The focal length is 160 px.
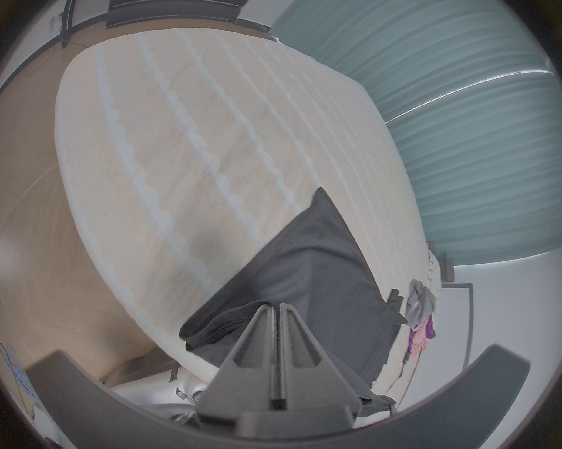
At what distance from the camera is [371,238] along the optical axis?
14.60 inches

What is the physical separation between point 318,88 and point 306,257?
0.482 meters

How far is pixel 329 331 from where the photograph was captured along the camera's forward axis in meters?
0.225

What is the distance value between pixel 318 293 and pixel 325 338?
0.275ft

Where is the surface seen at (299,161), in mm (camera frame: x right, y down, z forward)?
(32, -105, 255)

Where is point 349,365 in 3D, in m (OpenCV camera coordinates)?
(0.148, 0.299, 0.248)

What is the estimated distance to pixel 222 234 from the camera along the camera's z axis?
16.5 cm

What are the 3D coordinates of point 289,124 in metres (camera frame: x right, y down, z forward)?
(0.016, -0.182, 0.259)

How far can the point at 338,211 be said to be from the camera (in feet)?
0.924

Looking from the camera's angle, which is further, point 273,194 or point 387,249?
point 387,249

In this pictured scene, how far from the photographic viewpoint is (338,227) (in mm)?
274

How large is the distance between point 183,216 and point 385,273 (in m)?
0.503

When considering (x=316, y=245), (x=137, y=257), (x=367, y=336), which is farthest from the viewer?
(x=367, y=336)

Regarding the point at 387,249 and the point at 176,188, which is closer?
the point at 176,188

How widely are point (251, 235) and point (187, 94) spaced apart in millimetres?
210

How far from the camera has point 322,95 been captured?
372 millimetres

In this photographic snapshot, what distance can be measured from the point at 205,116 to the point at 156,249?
171mm

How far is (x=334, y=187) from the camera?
11.85 inches

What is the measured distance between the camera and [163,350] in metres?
0.109

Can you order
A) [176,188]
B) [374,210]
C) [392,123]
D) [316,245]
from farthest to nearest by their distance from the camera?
[392,123] → [374,210] → [316,245] → [176,188]

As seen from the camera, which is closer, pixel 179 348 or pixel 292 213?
pixel 179 348

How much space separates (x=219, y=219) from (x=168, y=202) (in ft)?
0.184

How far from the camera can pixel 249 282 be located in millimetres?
168
